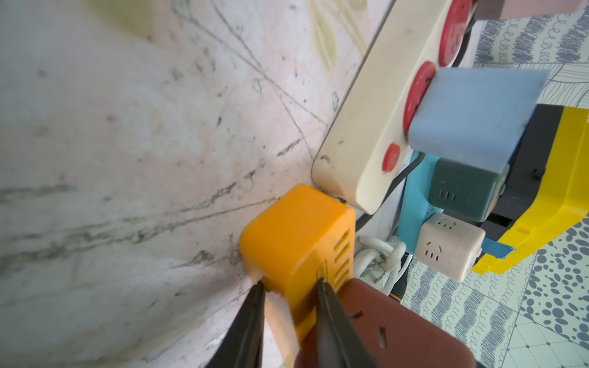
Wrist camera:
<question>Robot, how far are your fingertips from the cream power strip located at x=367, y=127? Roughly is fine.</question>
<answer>about 9 cm</answer>
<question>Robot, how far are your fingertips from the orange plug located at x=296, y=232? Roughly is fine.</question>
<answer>about 3 cm</answer>
